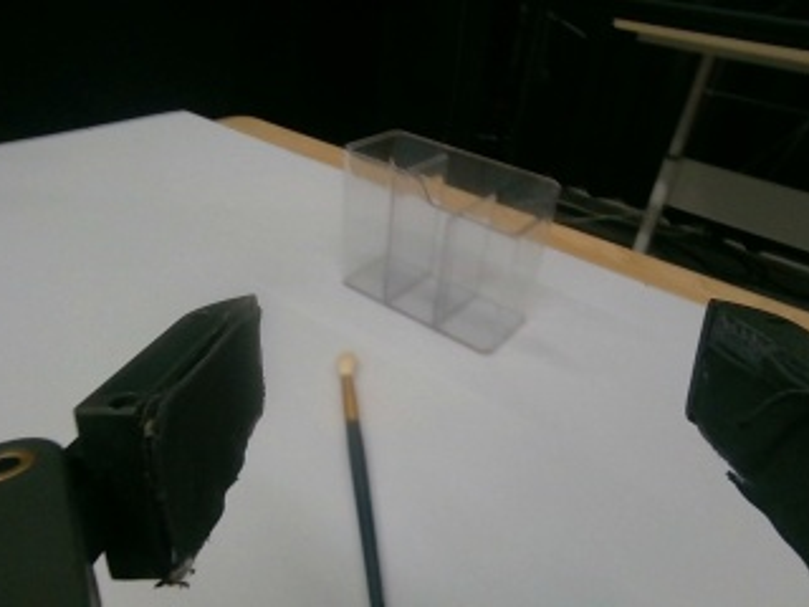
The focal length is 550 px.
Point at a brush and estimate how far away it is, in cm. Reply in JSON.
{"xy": [357, 466], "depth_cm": 26.2}
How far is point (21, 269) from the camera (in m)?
0.37
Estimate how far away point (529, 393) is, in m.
0.32
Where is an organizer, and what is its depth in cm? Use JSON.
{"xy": [451, 236], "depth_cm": 32.4}
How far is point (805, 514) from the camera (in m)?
0.07
